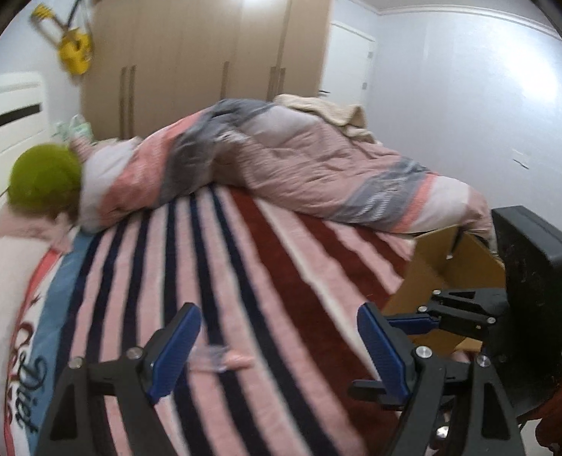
depth reading for the surface at column 277, row 132 (mm) = 743
depth reading for the surface at column 253, row 178 (mm) = 729
depth reading for the surface at column 454, row 340 (mm) = 205
depth reading for the surface at column 387, row 143 (mm) = 2454
